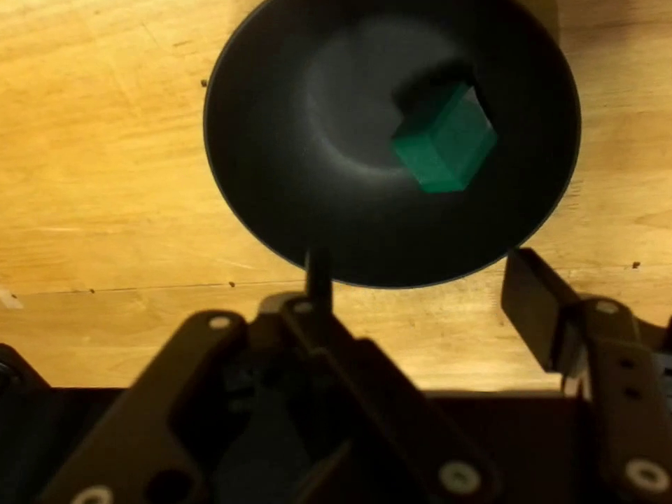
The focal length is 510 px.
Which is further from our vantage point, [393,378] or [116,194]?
[116,194]

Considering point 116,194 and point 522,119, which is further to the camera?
point 116,194

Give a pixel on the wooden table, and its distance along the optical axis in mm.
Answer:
[441,336], 400 mm

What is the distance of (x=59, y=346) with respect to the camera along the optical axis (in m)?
0.50

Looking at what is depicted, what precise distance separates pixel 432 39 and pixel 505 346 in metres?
0.24

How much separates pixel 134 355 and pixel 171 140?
249mm

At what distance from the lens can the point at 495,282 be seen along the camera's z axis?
0.36 meters

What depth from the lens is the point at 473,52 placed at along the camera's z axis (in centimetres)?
25.7

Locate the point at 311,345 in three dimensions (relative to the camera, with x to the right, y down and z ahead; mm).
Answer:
(-5, 19, 105)

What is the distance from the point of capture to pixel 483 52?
0.25 m

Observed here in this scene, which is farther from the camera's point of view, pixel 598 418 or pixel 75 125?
pixel 75 125

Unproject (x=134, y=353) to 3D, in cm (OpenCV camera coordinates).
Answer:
(-19.1, 9.6, 48.3)

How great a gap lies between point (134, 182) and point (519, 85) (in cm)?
25.0

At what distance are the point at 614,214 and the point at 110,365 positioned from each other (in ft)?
1.49

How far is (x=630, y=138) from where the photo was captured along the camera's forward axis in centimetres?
27.8

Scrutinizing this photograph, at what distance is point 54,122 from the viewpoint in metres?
0.33

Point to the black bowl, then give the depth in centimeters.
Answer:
(273,176), 29.7 centimeters

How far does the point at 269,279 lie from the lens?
389 millimetres

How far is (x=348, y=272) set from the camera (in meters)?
0.29
